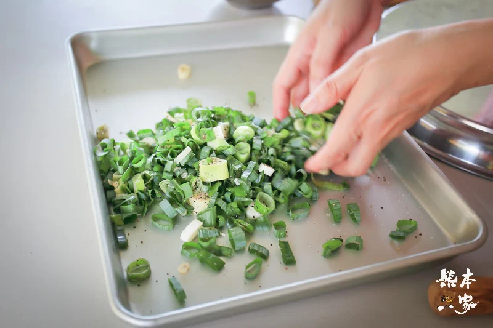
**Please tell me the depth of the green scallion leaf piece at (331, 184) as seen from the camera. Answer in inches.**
17.5 in

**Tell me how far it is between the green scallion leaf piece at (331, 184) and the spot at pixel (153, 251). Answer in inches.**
5.3 in

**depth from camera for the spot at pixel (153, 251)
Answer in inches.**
15.8 in

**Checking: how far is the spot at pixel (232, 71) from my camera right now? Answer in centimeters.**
53.6 cm

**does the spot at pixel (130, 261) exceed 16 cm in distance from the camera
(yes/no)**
yes

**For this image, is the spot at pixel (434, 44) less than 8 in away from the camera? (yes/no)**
no

